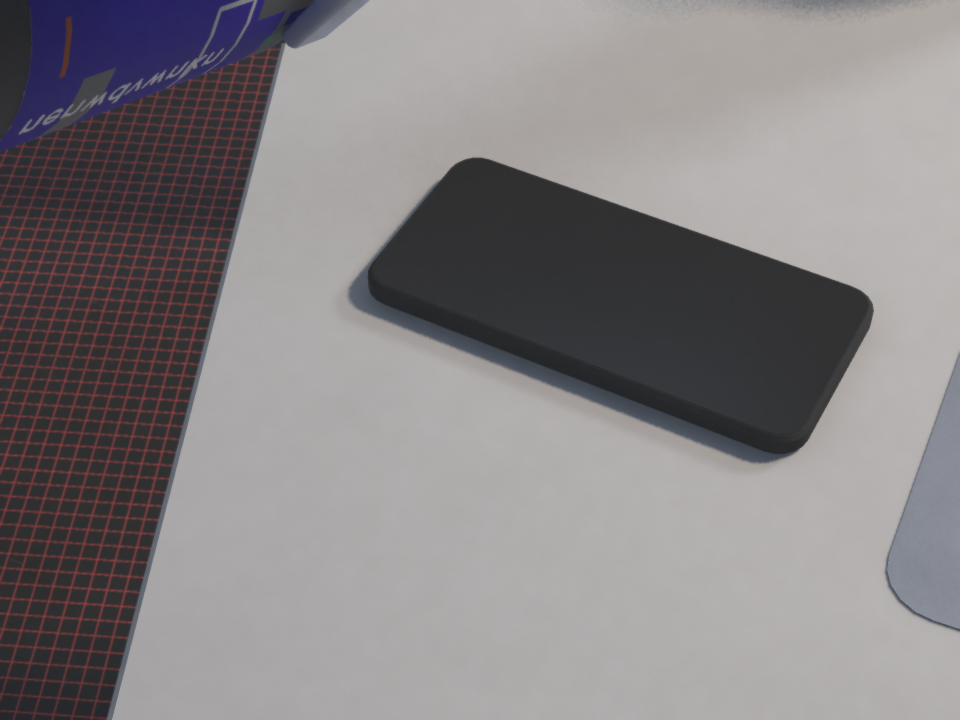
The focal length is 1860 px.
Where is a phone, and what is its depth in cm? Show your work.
Pixel: (626, 302)
Edge pixels: (411, 215), (839, 381)
Size in pixels = √((839 − 411)² + (381 − 215)²) = 459 px
Real size ≈ 15.3 cm
Depth = focal length × real size / size in pixels = 1860 × 15.3 / 459 = 62.0 cm
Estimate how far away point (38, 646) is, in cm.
123.7
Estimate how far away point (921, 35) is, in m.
0.704
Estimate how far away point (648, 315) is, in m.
0.592
